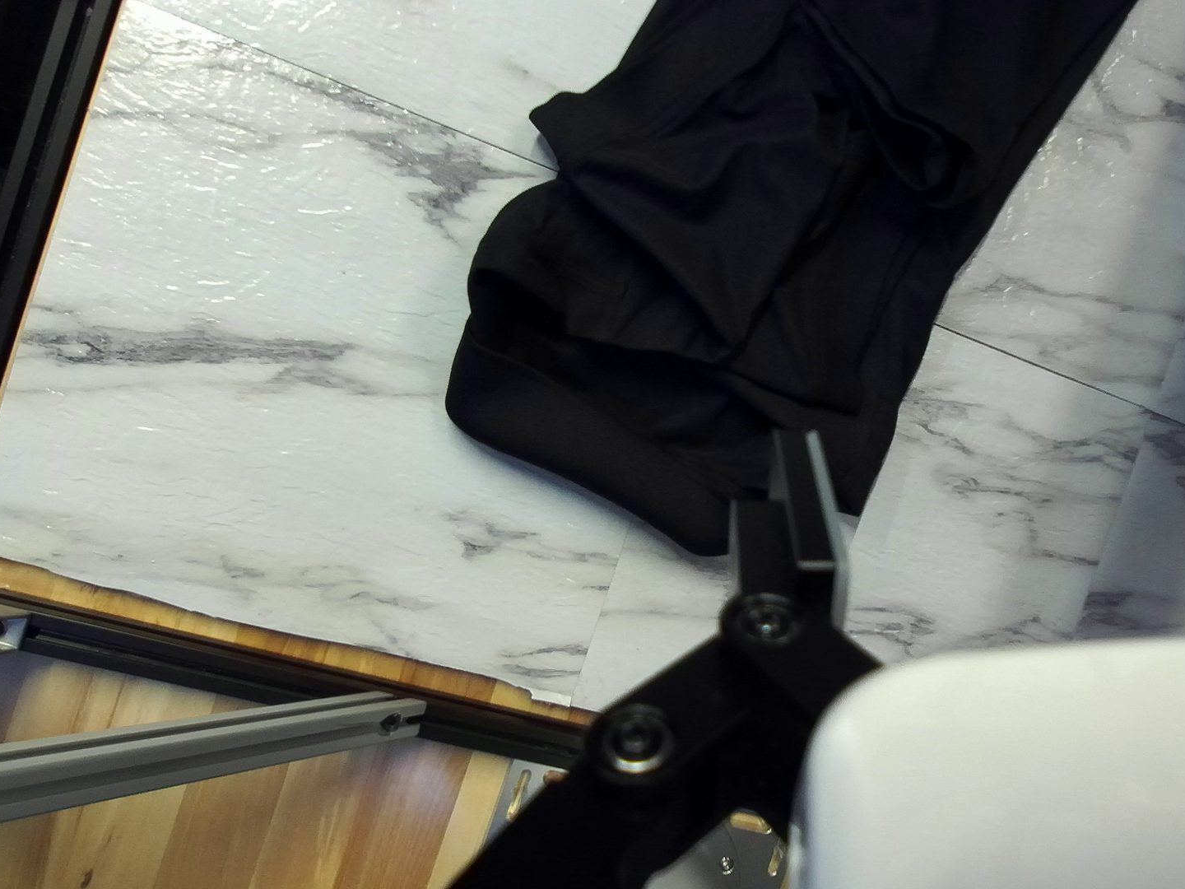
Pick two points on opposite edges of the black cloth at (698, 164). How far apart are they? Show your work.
Real size ≈ 23.5 cm
Opposite edges: (565, 93), (943, 294)
Size in pixels = √((943 − 565)² + (294 − 93)²) = 428 px
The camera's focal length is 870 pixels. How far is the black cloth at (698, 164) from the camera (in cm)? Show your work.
Depth = focal length × real size / size in pixels = 870 × 23.5 / 428 = 47.8 cm
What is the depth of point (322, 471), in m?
0.44
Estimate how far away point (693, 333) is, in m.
0.46
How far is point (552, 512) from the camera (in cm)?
47.4
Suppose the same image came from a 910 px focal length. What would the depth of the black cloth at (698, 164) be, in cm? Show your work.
Depth = focal length × real size / size in pixels = 910 × 23.5 / 428 = 50.0 cm
